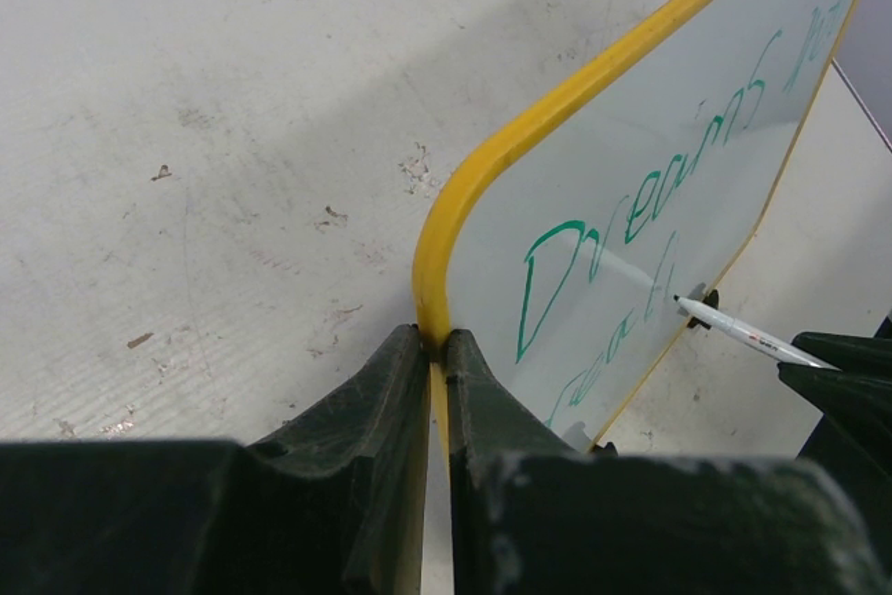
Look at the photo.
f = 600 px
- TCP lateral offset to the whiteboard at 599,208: right 4.8 centimeters
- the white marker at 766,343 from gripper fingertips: 22.6 centimeters
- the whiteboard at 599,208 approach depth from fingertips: 5.0 centimeters
